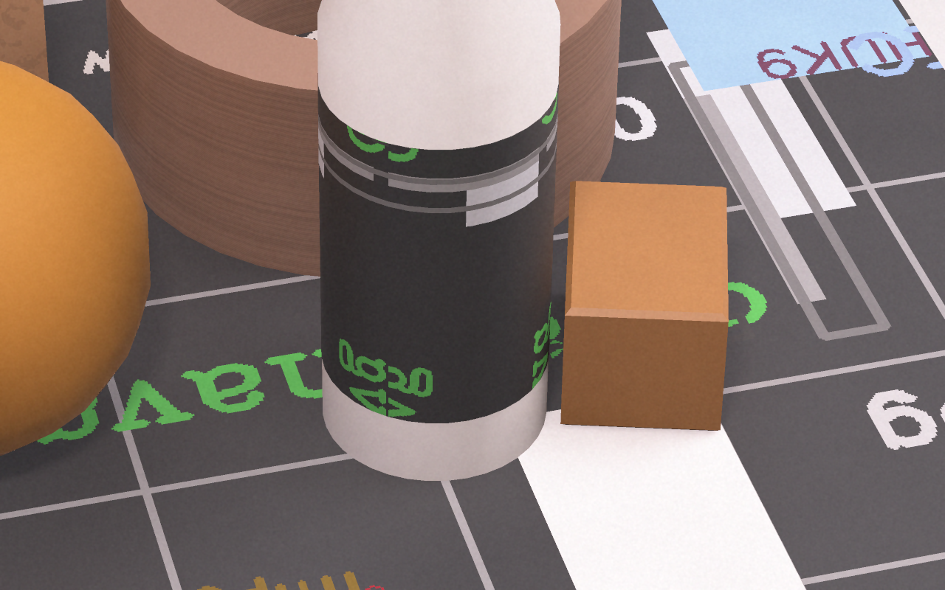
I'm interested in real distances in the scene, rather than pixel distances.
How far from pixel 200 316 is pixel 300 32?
0.104 meters

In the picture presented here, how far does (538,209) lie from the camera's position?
0.695 metres

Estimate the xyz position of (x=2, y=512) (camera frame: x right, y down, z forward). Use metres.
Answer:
(-0.091, 0.042, 0.715)

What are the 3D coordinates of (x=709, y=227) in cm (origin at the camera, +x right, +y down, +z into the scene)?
(4.8, -1.4, 73.9)

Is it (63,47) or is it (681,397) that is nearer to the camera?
(681,397)

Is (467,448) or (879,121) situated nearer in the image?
(467,448)

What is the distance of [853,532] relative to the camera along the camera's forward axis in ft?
2.343

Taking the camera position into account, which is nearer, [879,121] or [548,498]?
[548,498]

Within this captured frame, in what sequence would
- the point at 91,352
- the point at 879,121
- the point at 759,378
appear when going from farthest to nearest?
the point at 879,121
the point at 759,378
the point at 91,352

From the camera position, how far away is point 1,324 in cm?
68.1

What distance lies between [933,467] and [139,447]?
157mm

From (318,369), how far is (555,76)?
99 millimetres

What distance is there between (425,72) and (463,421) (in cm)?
8.3

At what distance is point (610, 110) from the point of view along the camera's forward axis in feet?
2.617

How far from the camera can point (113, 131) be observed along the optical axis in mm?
808

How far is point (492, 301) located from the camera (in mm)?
699

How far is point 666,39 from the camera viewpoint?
33.23 inches

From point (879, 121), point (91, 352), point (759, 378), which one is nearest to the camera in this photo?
point (91, 352)

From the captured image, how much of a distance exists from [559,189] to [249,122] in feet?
0.236

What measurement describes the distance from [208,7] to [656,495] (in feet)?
0.466

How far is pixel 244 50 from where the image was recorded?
0.754m

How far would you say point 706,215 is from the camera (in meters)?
0.743

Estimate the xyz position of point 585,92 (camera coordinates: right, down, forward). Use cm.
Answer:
(2.4, -4.3, 77.6)
